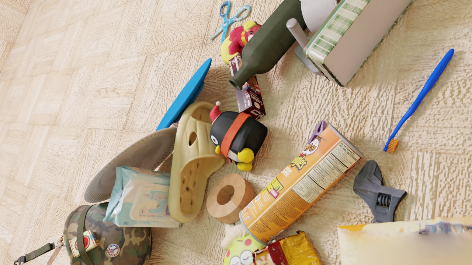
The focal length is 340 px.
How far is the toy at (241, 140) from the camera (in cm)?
65.7
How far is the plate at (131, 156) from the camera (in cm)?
73.6
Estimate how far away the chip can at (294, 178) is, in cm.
55.9
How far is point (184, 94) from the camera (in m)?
0.777
